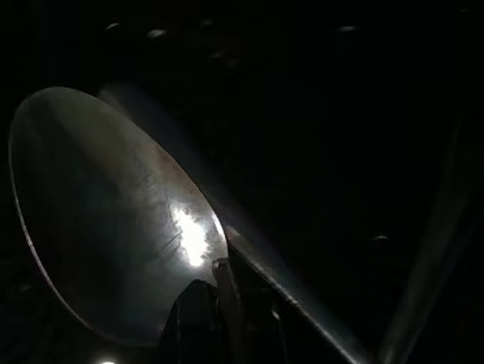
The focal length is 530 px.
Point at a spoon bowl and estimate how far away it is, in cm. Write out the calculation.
Pixel: (105, 211)
Edge pixels: (40, 272), (162, 149)
Apparent span = √((162 - 40)² + (272 - 149)²) = 173 px
True span ≈ 3.9 cm
Depth = focal length × true span / apparent span = 530 × 3.9 / 173 = 11.9 cm
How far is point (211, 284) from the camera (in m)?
0.10
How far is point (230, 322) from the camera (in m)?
0.09
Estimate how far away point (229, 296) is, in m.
0.10
